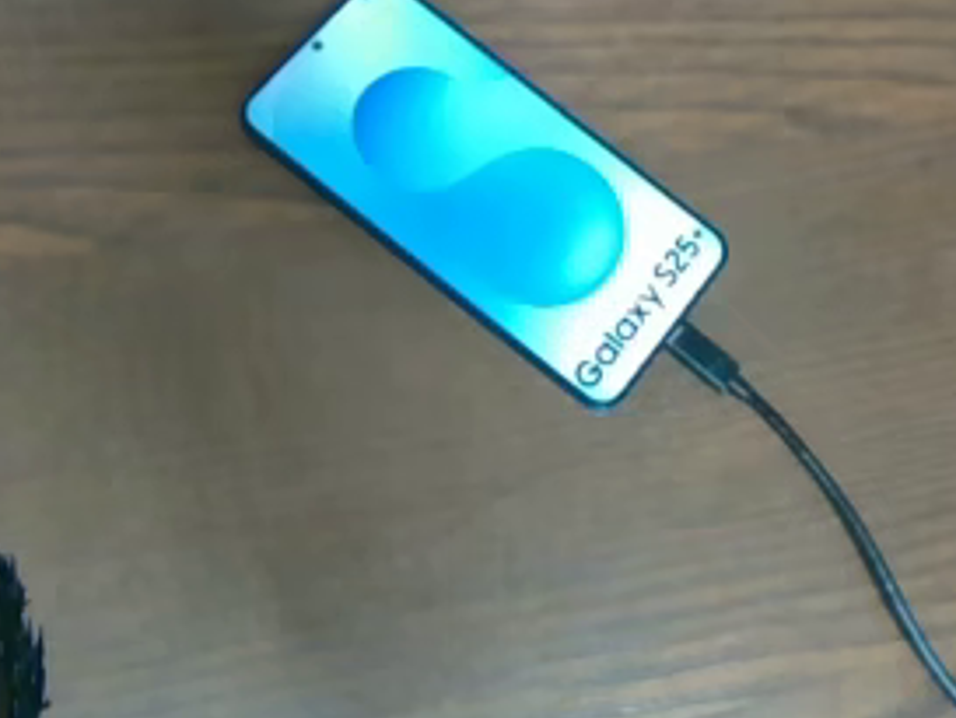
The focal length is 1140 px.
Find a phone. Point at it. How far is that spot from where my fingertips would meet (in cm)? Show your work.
Where the fingertips would meet: at (558, 666), depth ≈ 9.5 cm
Phone: at (432, 141), depth ≈ 37.8 cm
Forward = object depth − fingertip depth = 37.8 − 9.5 = 28.3 cm
Right of the fingertips ≈ -4.5 cm
Down from the fingertips ≈ -7.4 cm
Straight-line distance = √(forward² + right² + down²) = √(28.3² + (-4.5)² + (-7.4)²) = 29.6 cm
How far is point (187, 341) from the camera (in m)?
0.354
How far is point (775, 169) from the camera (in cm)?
40.7
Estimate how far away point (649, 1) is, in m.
0.419
